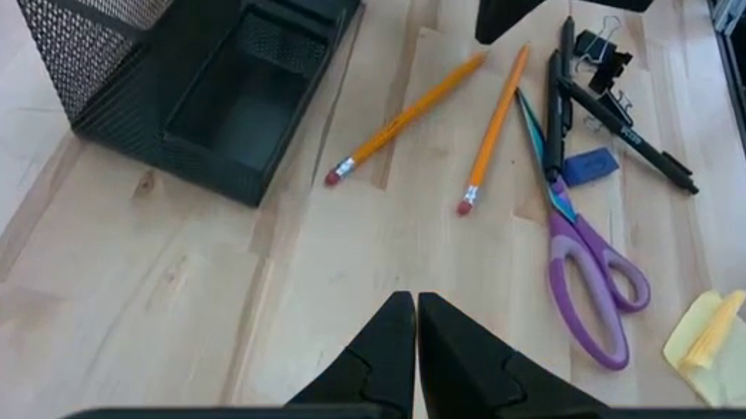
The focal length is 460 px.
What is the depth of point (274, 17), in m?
0.276
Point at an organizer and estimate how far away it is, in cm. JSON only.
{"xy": [186, 50], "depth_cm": 21.5}
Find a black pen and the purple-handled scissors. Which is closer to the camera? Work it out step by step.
Black pen: at (663, 161), depth ~ 35.8 cm
Purple-handled scissors: at (578, 245), depth ~ 29.7 cm
Comparison: 29.7 < 35.8
Answer: purple-handled scissors
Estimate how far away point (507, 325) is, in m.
0.271
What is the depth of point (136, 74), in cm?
18.9
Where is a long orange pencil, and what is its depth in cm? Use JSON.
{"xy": [464, 70], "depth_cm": 34.5}
